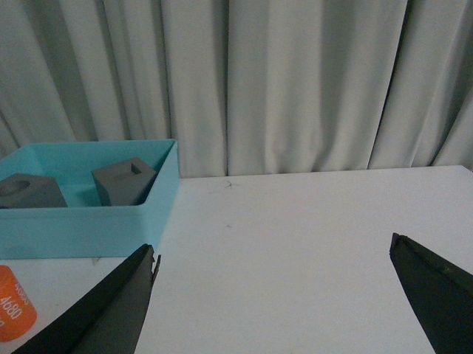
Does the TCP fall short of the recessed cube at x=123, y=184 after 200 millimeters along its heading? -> yes
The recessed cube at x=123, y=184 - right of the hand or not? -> no
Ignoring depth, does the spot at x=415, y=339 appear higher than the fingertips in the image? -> no
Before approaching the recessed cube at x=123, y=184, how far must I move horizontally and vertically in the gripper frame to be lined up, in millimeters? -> left by 198 millimeters, then down by 181 millimeters
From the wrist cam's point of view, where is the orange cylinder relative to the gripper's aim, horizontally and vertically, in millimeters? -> left by 264 millimeters, then down by 231 millimeters
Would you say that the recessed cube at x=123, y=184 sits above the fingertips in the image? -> yes
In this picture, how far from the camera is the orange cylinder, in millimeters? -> 339 millimeters
